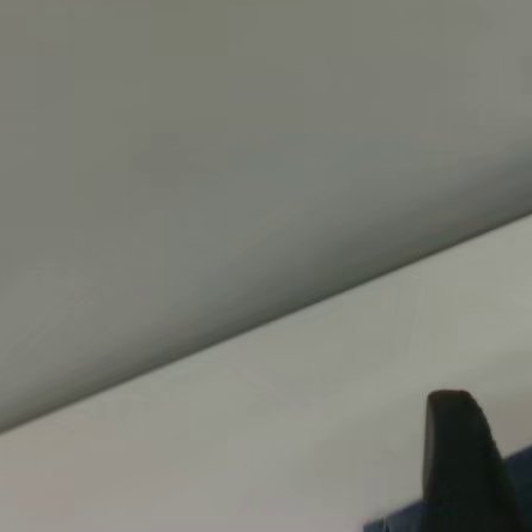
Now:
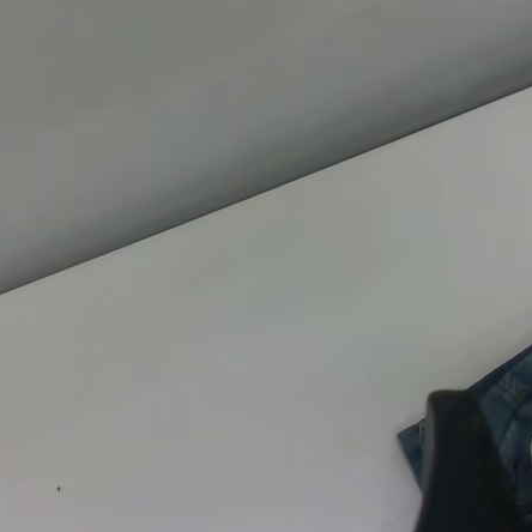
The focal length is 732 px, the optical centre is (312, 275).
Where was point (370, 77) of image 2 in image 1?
[366, 218]
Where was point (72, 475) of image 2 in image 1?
out of view
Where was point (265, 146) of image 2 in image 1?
[267, 282]
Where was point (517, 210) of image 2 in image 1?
[511, 345]
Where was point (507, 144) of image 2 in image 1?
[498, 281]
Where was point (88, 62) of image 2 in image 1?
[102, 211]
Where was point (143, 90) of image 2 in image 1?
[152, 234]
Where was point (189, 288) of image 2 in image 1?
[191, 424]
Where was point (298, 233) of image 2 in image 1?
[299, 367]
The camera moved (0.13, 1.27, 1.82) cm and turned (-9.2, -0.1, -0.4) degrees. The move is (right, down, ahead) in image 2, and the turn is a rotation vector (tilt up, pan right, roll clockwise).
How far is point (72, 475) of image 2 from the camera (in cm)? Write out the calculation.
Same point in image 1: out of view, so can't triangulate
Depth by eye ≈ 49.5 cm
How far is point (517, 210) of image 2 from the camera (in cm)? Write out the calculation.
Same point in image 1: (511, 345)
Lens distortion: small
Without the rotation = (511, 345) rotated by (9.2, 0.1, 0.4) degrees = (512, 229)
Shift in y = 229 - 210 = 19 px
Pixels from centre = 229 - 275 = -46 px
Depth = (focal length × move down - pixels from centre × move ahead) / shift = (732 × 1.27 - (-46) × 1.82) / 19 = (929.64 - (-83.72)) / 19 = 1013.36 / 19 = 53.3 cm
